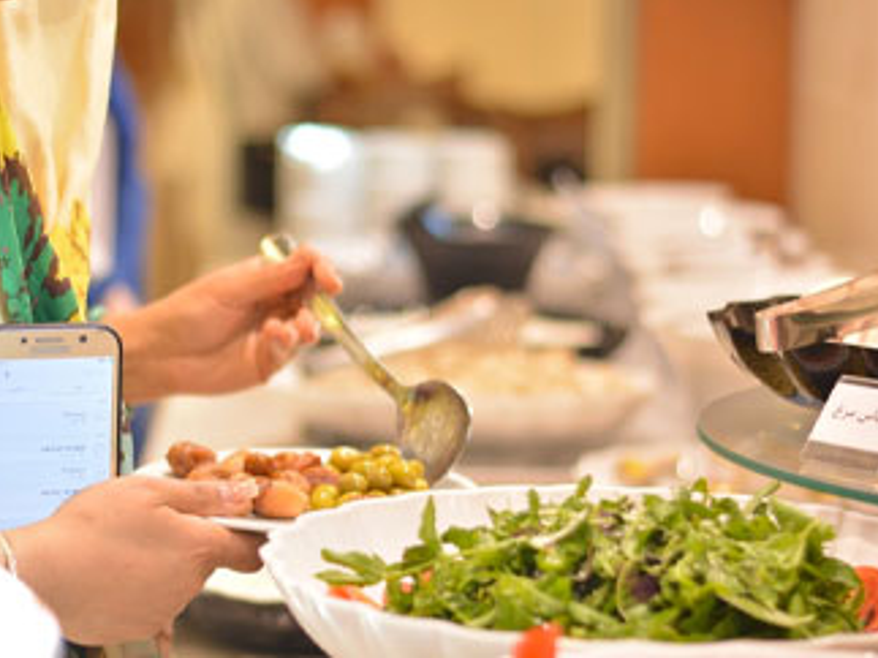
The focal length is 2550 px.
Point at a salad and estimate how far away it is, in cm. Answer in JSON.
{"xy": [623, 572], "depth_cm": 117.3}
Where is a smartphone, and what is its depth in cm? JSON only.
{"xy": [42, 420], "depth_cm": 138.3}
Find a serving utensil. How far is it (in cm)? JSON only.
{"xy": [414, 403], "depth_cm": 152.8}
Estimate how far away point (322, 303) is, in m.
1.605
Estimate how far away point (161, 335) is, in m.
1.653
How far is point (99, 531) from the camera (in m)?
1.257
